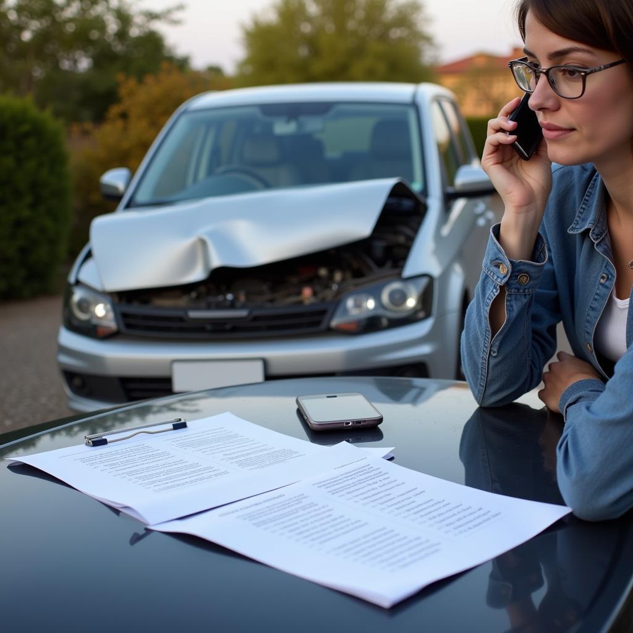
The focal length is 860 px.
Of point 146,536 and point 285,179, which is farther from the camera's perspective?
point 285,179

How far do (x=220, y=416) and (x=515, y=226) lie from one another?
0.70 m

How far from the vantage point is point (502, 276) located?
1.71 m

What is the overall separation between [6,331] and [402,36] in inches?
1356

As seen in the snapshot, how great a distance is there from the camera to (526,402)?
5.62 feet

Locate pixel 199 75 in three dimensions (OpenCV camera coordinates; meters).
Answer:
(-2.00, -4.11, 14.65)

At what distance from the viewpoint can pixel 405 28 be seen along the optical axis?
38.9m

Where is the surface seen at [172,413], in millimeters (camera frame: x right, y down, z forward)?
(-275, 186, 1644)

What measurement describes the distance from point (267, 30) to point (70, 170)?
32024mm

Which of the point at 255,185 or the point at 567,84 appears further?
the point at 255,185

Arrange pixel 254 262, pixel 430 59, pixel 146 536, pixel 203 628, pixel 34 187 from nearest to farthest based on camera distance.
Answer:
pixel 203 628 < pixel 146 536 < pixel 254 262 < pixel 34 187 < pixel 430 59

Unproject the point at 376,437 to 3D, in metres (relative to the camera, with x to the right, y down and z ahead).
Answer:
(0.10, 0.21, 1.47)

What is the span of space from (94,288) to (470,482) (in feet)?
8.76

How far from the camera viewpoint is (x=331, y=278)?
3688 mm

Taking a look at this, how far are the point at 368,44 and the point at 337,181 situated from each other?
117ft

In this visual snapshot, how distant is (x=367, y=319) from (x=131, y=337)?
975mm

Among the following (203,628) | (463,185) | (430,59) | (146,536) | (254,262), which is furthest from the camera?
(430,59)

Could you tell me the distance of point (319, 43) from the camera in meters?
38.8

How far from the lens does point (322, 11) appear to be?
40.0 meters

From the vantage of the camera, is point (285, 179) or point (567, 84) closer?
point (567, 84)

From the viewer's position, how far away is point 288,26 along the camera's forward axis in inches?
1581

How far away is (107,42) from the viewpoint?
101 ft

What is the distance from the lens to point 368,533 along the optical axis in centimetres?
105
